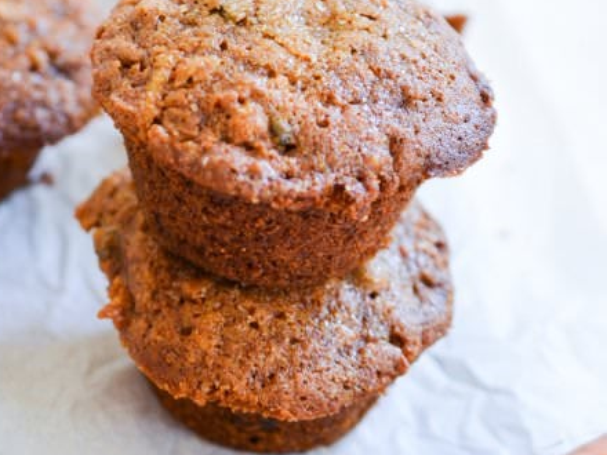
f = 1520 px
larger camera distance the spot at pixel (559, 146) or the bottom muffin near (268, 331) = The spot at pixel (559, 146).
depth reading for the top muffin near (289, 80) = 27.9 centimeters.
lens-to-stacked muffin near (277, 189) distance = 26.8 centimeters.
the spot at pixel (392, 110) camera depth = 28.0 centimeters.
